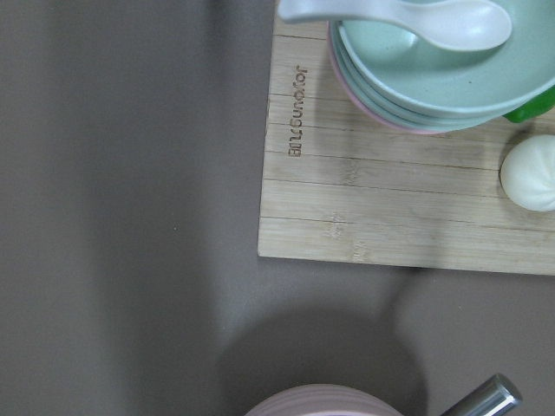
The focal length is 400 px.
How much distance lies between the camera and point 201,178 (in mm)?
336

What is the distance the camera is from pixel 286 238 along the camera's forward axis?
331mm

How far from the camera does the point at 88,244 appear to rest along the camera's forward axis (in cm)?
33.9

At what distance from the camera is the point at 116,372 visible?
35.1 cm

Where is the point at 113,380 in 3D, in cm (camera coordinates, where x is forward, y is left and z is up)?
(35.1, 14.5, -15.3)

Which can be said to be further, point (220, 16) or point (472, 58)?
point (220, 16)

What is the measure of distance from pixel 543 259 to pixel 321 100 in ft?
0.765

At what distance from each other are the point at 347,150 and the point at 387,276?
0.117 m

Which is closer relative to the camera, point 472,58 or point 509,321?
point 472,58

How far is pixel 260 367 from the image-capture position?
35.5cm

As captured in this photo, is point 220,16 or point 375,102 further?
point 220,16

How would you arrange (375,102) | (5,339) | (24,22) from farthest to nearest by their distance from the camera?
(5,339) > (24,22) > (375,102)

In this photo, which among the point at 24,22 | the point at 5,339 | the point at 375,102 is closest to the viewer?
the point at 375,102

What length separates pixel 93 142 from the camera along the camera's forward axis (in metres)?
0.330

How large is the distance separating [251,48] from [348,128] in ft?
0.335

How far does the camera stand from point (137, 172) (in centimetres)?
33.4

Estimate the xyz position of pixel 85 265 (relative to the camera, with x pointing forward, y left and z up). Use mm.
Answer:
(340, 164, -50)

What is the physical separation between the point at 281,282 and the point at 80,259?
17.2 cm

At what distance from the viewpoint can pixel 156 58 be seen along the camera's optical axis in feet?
1.069

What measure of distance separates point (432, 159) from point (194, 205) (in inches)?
7.89

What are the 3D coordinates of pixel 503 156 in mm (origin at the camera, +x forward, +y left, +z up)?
(330, -185, 41)

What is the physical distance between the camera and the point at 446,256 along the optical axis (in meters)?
0.338

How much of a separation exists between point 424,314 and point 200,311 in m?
0.197
